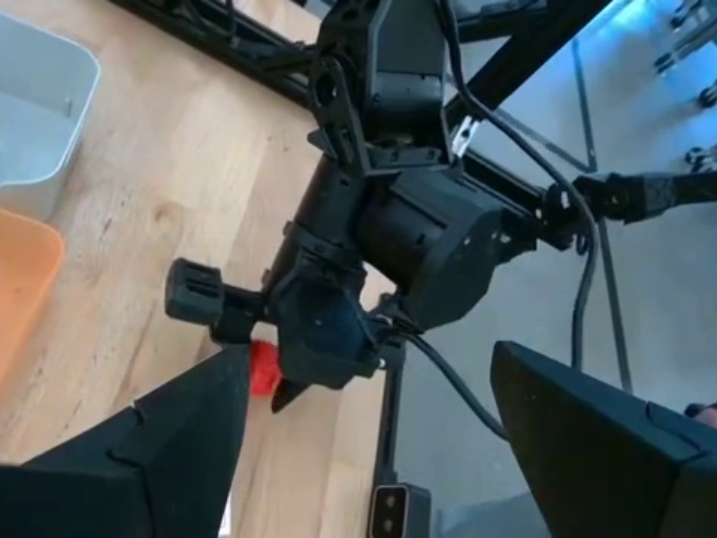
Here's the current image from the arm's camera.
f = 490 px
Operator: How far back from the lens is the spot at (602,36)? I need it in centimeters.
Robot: 398.9 cm.
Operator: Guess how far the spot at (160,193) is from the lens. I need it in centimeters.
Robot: 43.7 cm.
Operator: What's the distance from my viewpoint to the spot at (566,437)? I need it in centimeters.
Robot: 8.0 cm.
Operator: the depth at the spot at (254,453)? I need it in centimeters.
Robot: 38.5 cm.
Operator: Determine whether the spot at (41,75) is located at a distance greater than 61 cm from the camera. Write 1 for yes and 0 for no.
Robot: 0
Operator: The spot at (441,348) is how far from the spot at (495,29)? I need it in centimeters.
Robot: 130.7 cm.
